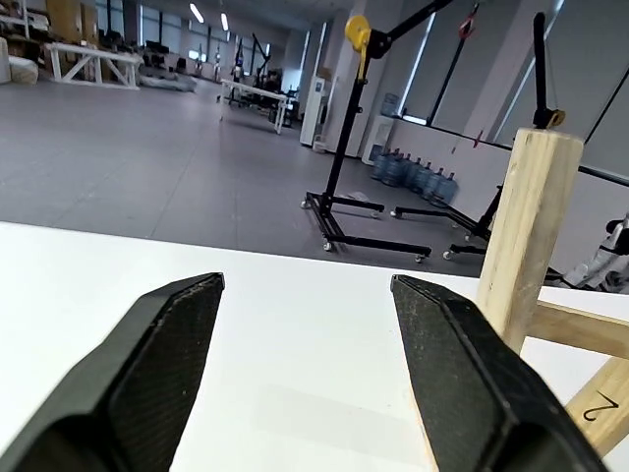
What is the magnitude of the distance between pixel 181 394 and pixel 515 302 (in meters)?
0.133

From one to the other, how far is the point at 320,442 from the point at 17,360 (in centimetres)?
23.9

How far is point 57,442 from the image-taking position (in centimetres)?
5.3

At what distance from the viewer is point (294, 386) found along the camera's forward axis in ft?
0.864

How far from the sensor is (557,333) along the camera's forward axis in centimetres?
14.6

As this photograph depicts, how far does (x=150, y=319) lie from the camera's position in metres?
0.063

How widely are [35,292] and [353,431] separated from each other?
318 mm

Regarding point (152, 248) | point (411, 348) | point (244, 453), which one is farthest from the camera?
point (152, 248)

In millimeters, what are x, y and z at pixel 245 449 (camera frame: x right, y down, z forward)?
(-48, 134, 208)

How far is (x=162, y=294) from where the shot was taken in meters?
0.073

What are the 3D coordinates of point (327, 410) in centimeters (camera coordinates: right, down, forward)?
(1.1, 12.9, 25.1)

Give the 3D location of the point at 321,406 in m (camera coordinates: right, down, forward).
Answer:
(0.006, 0.126, 0.253)

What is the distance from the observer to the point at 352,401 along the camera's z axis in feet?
0.866

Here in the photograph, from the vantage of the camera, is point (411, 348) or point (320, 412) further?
point (320, 412)

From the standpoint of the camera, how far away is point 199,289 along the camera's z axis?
0.080 meters

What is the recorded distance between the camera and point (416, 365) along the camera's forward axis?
82 mm

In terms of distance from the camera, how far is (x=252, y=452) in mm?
208

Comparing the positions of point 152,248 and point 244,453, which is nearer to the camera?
point 244,453

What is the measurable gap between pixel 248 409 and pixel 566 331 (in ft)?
0.701

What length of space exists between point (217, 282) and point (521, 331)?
0.133 m

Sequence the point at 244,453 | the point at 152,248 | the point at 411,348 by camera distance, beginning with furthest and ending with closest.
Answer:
the point at 152,248, the point at 244,453, the point at 411,348
